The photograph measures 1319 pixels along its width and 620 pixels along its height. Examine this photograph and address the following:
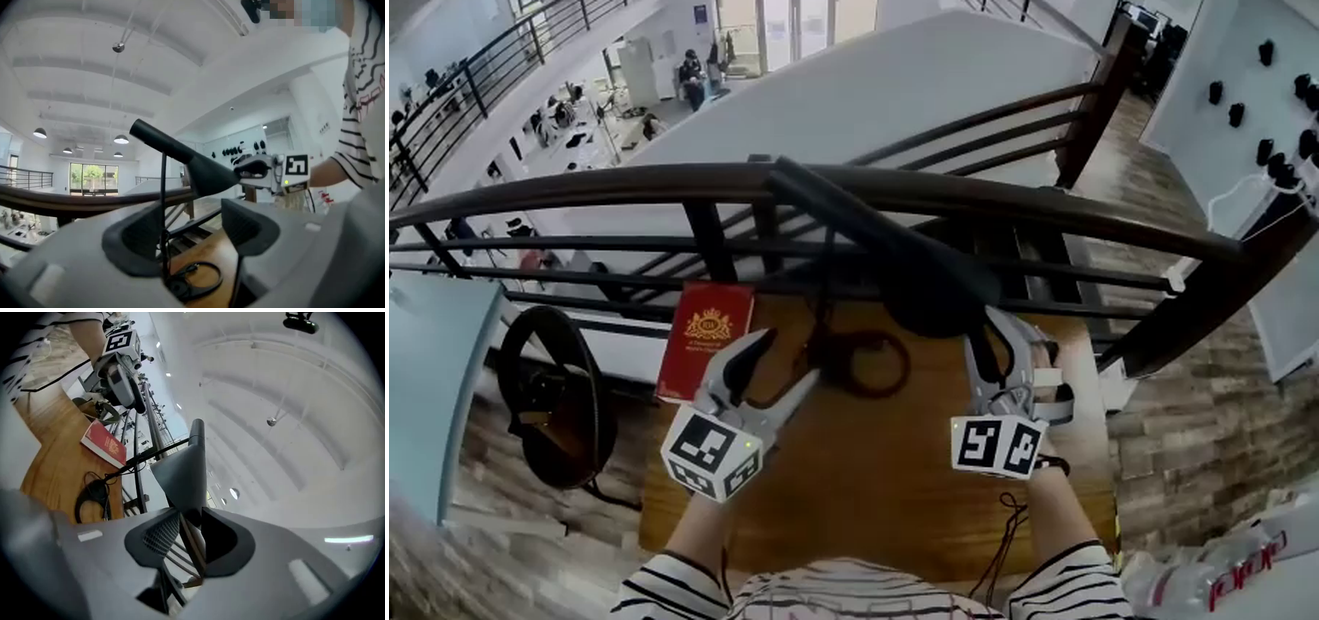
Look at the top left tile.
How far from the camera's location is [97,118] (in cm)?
333.7

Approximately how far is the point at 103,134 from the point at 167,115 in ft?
13.67

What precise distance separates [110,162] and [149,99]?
4.47 metres

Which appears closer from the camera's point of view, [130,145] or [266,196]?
[266,196]

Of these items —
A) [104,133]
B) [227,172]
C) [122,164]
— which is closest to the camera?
[227,172]

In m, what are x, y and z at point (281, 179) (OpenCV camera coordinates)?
(0.233, 0.067, 0.215)

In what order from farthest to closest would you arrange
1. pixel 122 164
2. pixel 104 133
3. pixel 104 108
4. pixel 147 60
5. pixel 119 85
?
pixel 122 164 → pixel 104 133 → pixel 104 108 → pixel 119 85 → pixel 147 60

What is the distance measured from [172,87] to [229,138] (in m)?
2.78

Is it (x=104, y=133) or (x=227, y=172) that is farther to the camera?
(x=104, y=133)

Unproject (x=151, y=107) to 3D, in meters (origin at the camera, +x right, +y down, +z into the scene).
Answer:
(-1.694, -1.926, 3.785)

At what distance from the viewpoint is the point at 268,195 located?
262.0cm

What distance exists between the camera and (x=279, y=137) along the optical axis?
328.5cm

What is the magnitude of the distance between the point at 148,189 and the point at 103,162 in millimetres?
5482

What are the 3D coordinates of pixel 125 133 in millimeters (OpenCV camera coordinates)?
(-3601, -1110, 4756)

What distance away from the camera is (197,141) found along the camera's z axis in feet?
15.03

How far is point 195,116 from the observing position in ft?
7.12

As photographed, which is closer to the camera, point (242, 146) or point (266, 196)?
point (266, 196)

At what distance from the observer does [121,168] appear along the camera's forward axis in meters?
5.38

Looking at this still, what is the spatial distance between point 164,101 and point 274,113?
3852mm

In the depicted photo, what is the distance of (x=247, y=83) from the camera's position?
1.28 meters

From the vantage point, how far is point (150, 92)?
2953 millimetres

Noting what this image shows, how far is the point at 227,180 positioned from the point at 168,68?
10.624 ft

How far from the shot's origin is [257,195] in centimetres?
288.2
